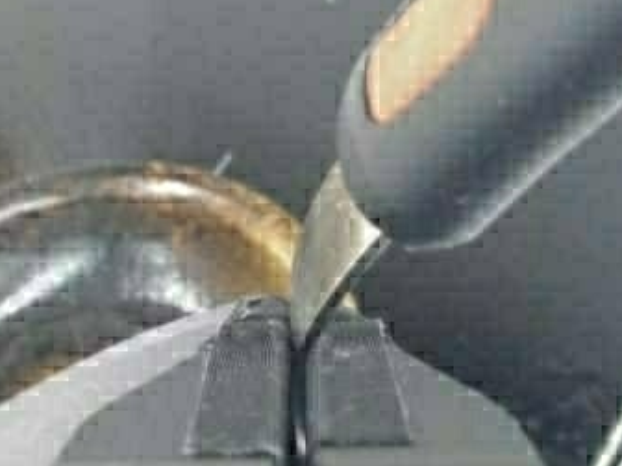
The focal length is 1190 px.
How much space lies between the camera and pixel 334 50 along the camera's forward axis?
1.495 ft

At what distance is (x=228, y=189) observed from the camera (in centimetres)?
39.4

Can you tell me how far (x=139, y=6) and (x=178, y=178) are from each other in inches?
4.81

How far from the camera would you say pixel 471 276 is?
38.9 centimetres

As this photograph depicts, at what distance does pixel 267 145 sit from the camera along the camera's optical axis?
43.7 cm

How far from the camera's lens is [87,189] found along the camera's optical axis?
1.333ft

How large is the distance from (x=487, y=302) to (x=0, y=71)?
23.2 cm

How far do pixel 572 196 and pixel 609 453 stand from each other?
0.09 metres

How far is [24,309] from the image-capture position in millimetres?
398

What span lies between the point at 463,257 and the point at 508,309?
0.083 ft

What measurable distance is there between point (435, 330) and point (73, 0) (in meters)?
0.23

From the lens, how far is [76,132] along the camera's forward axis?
46.2cm

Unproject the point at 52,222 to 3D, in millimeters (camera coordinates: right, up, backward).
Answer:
(-87, 3, -403)

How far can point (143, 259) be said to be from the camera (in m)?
0.40

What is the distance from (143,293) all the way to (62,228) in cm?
3.6

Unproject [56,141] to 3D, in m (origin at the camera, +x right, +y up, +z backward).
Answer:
(-0.098, 0.035, -0.462)

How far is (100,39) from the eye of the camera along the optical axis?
0.49 metres

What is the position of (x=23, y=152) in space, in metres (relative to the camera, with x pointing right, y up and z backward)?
(-0.111, 0.031, -0.462)
